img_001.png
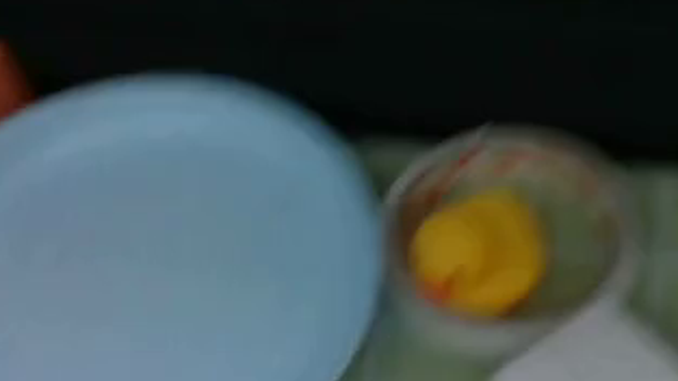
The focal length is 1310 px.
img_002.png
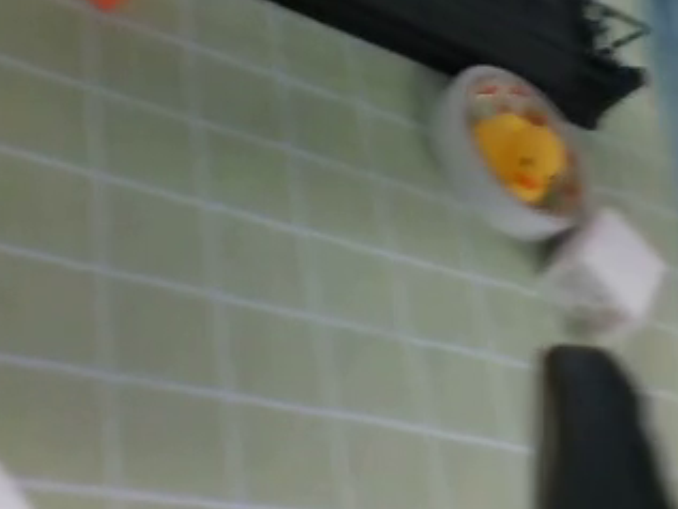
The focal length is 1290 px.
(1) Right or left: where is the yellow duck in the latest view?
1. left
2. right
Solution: 2. right
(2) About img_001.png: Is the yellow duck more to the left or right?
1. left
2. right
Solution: 2. right
